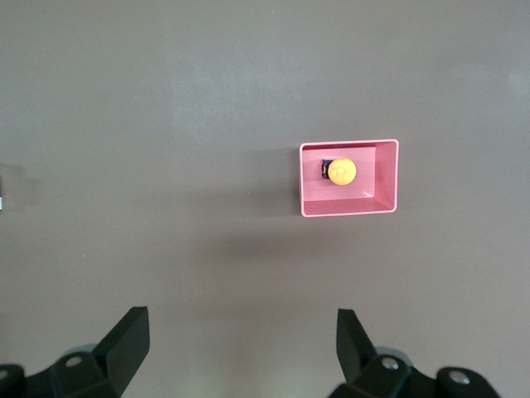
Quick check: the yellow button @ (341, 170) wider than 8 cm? no
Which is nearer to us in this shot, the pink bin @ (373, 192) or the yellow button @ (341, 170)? The yellow button is in front.
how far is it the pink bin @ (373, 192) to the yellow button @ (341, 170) Estimated: 120 mm.
